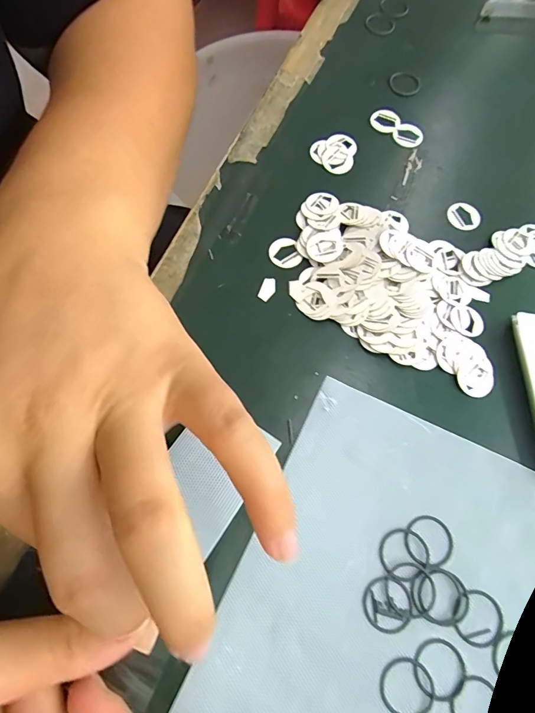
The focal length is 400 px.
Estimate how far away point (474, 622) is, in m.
0.162
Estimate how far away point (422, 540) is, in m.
0.170
